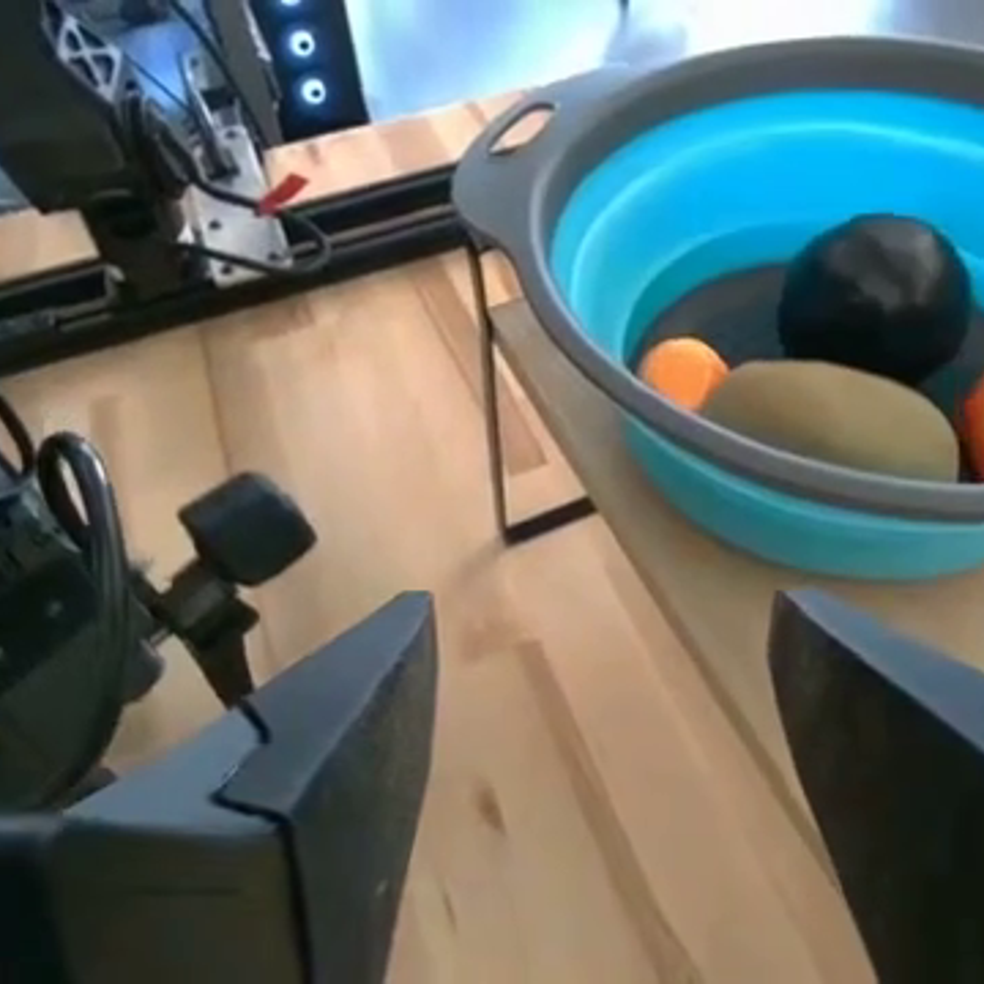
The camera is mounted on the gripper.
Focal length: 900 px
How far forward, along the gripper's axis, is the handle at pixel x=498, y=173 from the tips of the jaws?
Around 17.5 centimeters forward.
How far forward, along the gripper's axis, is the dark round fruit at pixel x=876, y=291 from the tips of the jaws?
Around 17.1 centimeters forward.
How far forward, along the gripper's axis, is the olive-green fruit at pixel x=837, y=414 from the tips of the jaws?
Around 12.8 centimeters forward.
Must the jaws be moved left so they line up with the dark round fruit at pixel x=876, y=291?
No
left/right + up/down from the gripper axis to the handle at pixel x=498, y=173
Go 2.2 centimeters to the left and 5.0 centimeters up.
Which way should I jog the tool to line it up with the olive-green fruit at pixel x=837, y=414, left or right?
Going by the photo, right.
